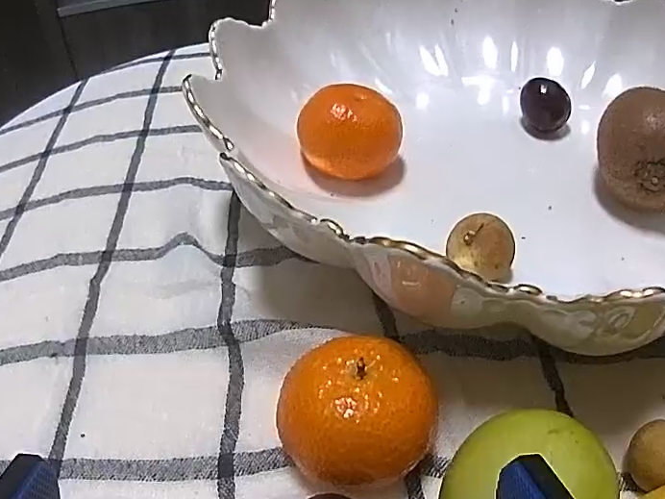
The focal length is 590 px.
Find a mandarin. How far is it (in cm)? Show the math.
Position in the image: (350, 132)
Edge pixels: (295, 124), (401, 141)
Size in the image = √((401 - 295)² + (141 - 124)²) = 107 px
Physical size ≈ 4.7 cm
Distance from the camera = focal length · physical size / size in the image = 590 · 4.7 / 107 = 25.9 cm
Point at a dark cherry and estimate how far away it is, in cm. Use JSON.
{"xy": [545, 105], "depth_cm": 26.8}
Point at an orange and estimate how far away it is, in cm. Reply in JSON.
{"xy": [357, 411], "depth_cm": 15.7}
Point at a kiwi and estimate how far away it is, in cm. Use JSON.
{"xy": [652, 148], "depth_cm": 20.4}
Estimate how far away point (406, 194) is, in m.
0.259
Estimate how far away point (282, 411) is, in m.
0.169
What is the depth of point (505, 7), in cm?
31.8
